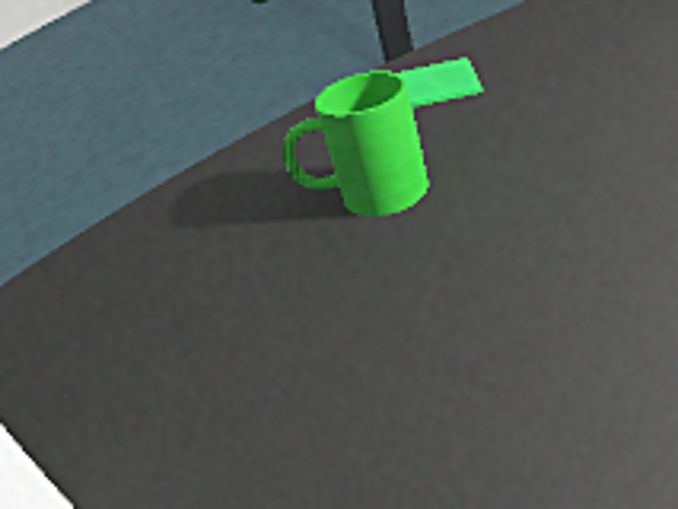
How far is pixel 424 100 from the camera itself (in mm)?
739

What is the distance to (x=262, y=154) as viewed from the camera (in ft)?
2.45

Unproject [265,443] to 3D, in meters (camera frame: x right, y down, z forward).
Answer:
(-0.046, 0.114, 0.453)

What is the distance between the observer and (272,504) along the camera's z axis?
1.364 ft

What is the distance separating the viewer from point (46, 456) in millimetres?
498

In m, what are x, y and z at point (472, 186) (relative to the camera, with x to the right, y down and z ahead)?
(0.107, -0.056, 0.609)

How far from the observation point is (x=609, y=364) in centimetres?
42.8

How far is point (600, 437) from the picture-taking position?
1.277 ft

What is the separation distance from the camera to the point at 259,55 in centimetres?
287.0

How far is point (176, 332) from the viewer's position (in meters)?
0.56

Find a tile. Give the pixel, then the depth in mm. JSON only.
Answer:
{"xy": [440, 81], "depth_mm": 764}
